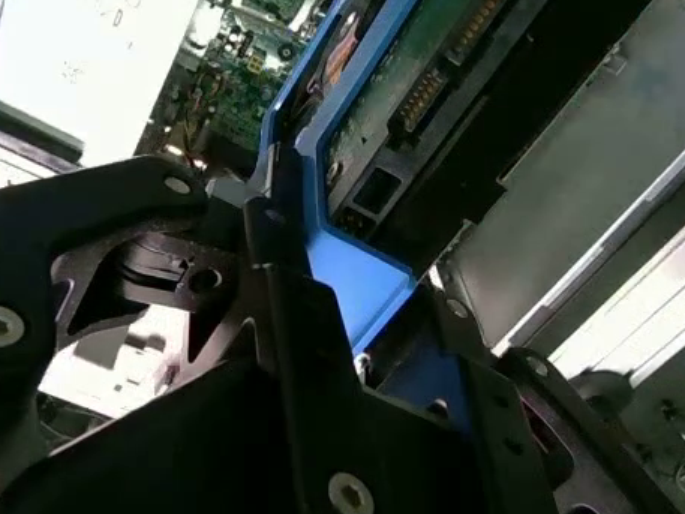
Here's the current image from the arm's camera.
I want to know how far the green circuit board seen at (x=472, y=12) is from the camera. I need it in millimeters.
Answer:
117 mm
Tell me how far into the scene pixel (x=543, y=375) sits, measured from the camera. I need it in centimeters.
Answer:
12.5 cm
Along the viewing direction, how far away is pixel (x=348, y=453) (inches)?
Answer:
2.8 in
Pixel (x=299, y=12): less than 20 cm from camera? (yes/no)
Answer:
no
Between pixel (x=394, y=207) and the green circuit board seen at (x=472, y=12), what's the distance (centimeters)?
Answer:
4.3 cm
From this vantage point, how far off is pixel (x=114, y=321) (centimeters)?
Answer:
10.0 cm
